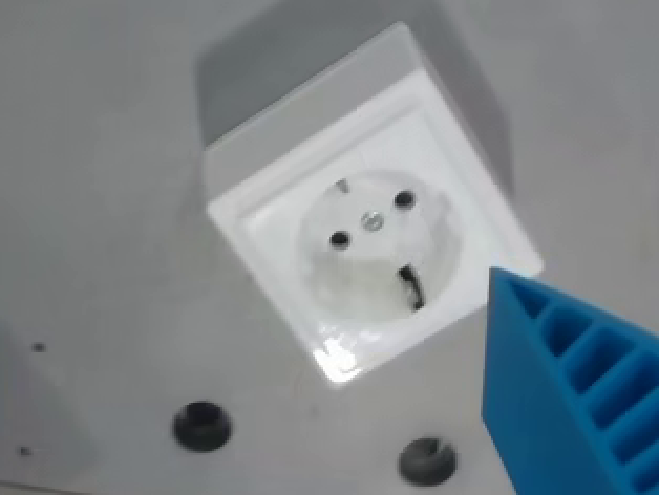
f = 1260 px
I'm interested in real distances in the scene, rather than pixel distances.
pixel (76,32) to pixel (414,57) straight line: 9.1 centimetres
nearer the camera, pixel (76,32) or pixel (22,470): pixel (76,32)
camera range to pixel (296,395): 38.0 centimetres
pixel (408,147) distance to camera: 30.4 centimetres
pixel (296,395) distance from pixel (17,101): 11.9 centimetres
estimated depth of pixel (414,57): 30.9 centimetres
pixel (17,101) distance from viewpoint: 34.0 centimetres
